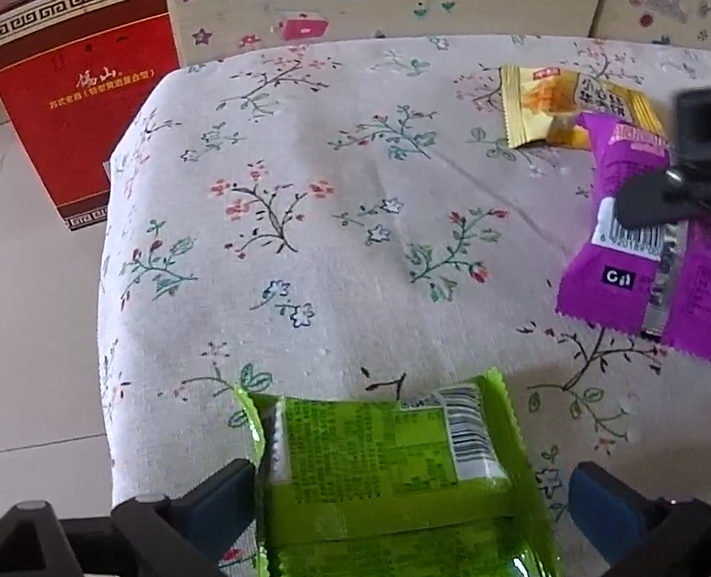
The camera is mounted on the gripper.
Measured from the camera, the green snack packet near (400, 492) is 5.0 in away.
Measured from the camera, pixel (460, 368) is 6.9 in away.
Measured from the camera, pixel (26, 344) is 20.1 in away.
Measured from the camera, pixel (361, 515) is 4.9 in away.
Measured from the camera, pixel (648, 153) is 7.5 in away.
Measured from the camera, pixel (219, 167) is 9.4 in away.
